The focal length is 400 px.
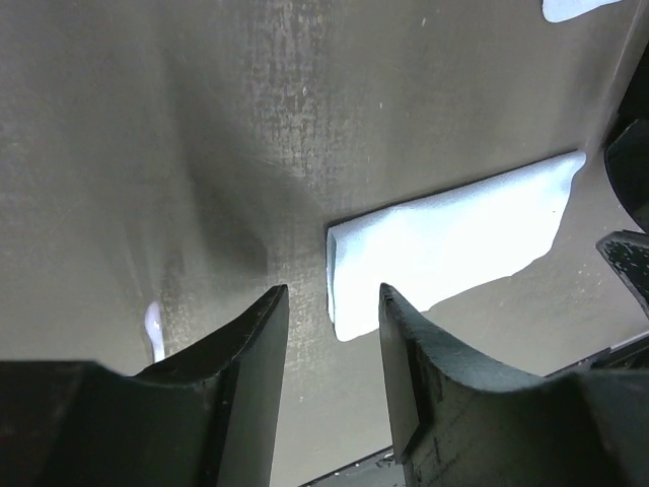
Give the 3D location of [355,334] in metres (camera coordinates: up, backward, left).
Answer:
(-0.045, -0.199, -0.013)

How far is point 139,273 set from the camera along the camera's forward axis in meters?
0.130

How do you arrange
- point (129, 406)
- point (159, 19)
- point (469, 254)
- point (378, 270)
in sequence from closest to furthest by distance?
point (129, 406), point (159, 19), point (378, 270), point (469, 254)

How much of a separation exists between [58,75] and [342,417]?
0.727 ft

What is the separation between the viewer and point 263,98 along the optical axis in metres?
0.116

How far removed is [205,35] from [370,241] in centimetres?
9.8

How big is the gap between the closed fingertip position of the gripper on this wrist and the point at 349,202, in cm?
3.6

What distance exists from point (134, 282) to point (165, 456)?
0.092 meters

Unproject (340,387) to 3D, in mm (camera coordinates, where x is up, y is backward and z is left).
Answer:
(-80, -222, -6)

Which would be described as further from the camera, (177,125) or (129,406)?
(177,125)

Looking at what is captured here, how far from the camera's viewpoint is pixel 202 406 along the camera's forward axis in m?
0.055

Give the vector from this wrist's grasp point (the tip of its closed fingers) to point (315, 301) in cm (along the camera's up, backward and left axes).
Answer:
(-0.6, -2.6, 0.7)

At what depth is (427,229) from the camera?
0.178 metres

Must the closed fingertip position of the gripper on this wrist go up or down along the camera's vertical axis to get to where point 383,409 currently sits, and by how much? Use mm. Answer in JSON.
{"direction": "down", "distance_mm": 90}

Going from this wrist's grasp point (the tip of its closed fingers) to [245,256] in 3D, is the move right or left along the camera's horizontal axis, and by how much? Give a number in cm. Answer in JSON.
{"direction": "left", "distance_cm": 3.2}

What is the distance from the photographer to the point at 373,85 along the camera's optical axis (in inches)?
5.09

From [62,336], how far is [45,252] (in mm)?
34

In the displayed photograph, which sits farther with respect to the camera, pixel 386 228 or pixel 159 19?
pixel 386 228

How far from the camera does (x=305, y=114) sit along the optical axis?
125mm

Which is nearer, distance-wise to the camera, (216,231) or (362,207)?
(216,231)

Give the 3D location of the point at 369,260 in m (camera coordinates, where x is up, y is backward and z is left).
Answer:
(-0.007, -0.173, -0.017)

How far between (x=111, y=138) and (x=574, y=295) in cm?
31.3

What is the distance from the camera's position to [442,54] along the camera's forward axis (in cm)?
13.4

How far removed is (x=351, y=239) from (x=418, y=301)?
0.221ft

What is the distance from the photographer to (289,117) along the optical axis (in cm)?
12.3

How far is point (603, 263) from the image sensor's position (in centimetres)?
28.4

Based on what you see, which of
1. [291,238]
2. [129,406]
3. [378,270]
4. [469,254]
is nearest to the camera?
[129,406]
